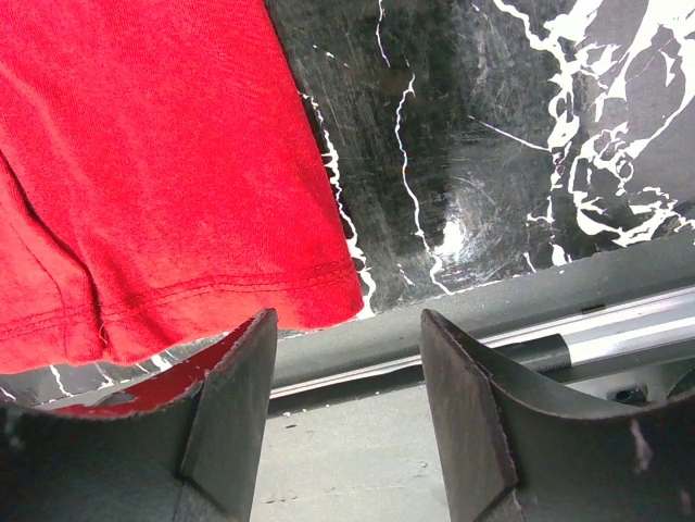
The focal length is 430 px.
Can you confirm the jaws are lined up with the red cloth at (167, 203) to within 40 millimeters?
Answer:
no
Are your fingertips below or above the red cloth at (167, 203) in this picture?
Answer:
below
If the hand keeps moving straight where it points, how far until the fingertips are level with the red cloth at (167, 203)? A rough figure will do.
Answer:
0.04 meters
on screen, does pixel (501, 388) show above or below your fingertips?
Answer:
below
